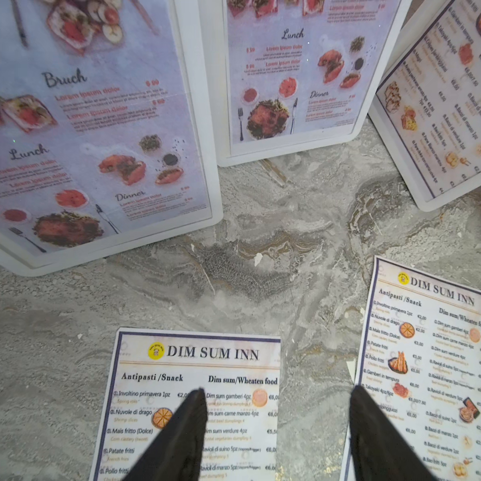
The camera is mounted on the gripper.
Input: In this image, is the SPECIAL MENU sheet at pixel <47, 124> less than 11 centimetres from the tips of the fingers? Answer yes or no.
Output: No
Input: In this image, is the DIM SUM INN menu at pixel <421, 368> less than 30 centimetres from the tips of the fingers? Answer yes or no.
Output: Yes
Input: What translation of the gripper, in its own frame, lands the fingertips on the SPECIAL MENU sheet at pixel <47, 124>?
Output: Left by 11.6 centimetres, up by 7.8 centimetres, forward by 8.5 centimetres
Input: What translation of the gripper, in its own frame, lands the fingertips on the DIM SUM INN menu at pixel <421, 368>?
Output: Right by 14.2 centimetres, down by 13.1 centimetres, forward by 12.3 centimetres
